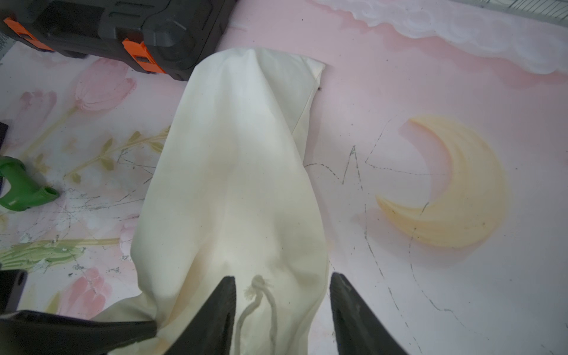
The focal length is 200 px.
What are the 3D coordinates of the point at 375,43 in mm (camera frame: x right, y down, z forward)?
(142, -181, 298)

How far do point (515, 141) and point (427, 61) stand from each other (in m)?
0.141

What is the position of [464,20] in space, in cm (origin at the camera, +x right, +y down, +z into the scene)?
(27.1, -20.9, 29.2)

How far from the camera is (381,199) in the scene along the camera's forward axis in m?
0.240

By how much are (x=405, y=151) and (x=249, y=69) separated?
8.24 inches

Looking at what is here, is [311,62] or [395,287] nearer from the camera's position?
[395,287]

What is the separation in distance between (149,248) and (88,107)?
316 millimetres

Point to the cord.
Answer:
(258,295)

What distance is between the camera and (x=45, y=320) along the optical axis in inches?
4.56

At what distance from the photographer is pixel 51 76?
35.5 centimetres

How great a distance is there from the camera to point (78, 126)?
319 millimetres

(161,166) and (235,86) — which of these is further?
(235,86)

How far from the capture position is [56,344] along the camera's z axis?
0.096 metres

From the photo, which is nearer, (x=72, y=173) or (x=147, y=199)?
(x=147, y=199)

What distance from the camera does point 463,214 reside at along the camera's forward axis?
227mm

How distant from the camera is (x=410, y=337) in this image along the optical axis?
0.203 meters

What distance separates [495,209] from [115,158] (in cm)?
49.8

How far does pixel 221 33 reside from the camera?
0.319 meters
